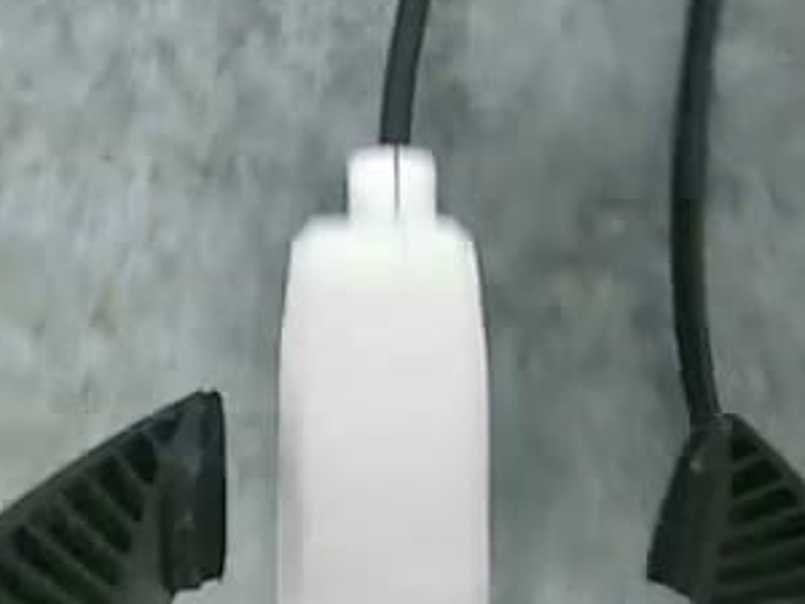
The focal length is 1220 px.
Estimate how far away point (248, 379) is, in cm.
15.4
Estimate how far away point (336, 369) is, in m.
0.123
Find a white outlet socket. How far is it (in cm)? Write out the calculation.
Location: (382, 487)
Edge pixels: (280, 450), (489, 450)
Span in the image = 489 - 280 = 209 px
Actual span: about 2.1 cm
Distance = focal length * actual span / span in the image = 1220 * 2.1 / 209 = 12.3 cm
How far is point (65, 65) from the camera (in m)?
0.151
